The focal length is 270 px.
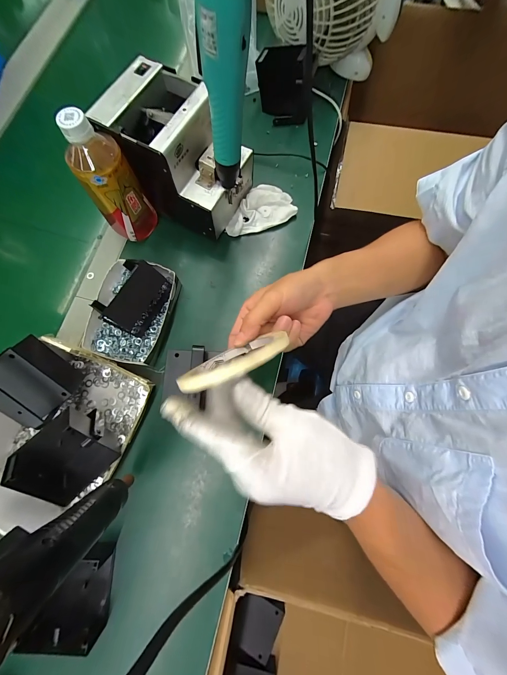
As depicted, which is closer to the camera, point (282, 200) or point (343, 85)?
point (282, 200)

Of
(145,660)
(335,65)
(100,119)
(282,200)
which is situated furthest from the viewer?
(335,65)

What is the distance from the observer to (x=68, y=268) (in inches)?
31.39

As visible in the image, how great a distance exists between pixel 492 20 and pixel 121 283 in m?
0.98

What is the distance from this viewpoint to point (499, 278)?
0.764 feet

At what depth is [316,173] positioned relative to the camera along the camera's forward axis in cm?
47.0

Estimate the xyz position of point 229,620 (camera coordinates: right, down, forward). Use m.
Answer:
(-0.032, 0.332, 0.334)

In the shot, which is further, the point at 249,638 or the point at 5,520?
the point at 249,638

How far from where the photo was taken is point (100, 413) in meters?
0.37

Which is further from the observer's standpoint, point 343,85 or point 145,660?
point 343,85

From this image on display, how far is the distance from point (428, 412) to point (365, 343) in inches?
5.59

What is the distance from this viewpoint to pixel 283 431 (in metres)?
0.19

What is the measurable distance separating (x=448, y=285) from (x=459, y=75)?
738mm

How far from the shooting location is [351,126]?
0.52 m

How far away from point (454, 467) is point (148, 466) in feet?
1.14

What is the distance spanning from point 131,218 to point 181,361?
227 millimetres

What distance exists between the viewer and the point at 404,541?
0.26m

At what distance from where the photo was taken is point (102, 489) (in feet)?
0.84

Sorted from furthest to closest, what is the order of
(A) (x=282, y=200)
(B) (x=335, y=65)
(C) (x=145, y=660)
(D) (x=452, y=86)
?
(D) (x=452, y=86), (B) (x=335, y=65), (A) (x=282, y=200), (C) (x=145, y=660)

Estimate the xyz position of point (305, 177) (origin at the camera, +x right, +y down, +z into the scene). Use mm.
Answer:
(89, -289, 469)

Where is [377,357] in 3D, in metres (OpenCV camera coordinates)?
(0.172, 0.026, 0.391)

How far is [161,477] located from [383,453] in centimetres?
28.4

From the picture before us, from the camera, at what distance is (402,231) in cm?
36.4
